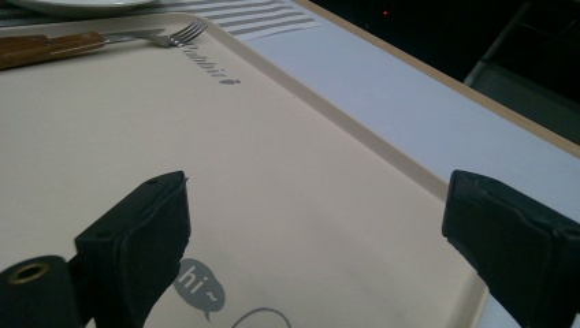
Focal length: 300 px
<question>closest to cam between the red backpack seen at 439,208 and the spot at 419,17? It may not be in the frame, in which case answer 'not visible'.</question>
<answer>not visible</answer>
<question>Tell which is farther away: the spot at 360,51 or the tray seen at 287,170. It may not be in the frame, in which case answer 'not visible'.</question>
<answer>the spot at 360,51</answer>
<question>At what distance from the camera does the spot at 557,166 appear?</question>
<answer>12.5 inches</answer>
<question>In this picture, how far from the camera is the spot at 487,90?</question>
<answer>58.9 inches</answer>
